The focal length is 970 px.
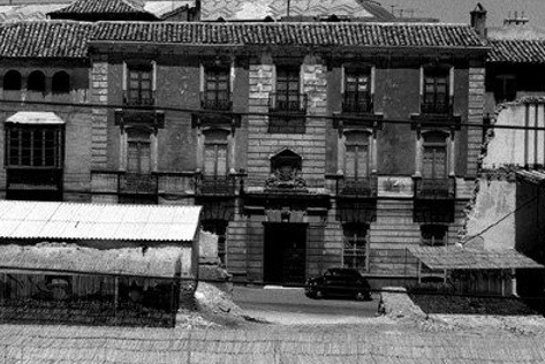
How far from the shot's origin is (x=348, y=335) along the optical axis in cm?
1646

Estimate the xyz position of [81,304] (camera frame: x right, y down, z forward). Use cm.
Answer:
(-457, 294, 2299)

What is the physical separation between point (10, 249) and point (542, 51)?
2355cm

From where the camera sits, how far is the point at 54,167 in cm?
3691

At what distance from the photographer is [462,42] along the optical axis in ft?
121

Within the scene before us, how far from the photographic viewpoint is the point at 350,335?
54.1 ft

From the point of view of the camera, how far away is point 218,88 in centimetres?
3657

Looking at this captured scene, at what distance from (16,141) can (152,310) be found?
1625 cm

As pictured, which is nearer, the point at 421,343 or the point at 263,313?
the point at 421,343

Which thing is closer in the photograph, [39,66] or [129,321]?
[129,321]

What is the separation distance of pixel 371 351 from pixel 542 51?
26.3m

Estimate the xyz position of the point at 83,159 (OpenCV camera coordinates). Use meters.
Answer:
(-7.32, -0.87, 37.19)

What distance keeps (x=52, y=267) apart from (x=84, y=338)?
26.3 feet

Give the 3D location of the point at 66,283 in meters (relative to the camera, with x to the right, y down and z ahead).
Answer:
(-5.01, 2.48, 23.33)

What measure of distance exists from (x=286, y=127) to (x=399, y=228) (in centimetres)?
569

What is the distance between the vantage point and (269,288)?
34919mm

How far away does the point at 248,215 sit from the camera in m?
36.6

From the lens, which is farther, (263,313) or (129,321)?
(263,313)

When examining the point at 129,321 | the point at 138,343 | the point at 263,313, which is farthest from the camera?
the point at 263,313

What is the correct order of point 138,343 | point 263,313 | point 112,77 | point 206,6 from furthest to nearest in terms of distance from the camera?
1. point 206,6
2. point 112,77
3. point 263,313
4. point 138,343

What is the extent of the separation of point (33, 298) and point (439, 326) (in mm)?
10298

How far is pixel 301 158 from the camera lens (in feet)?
121

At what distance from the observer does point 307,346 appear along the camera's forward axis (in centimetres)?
1587
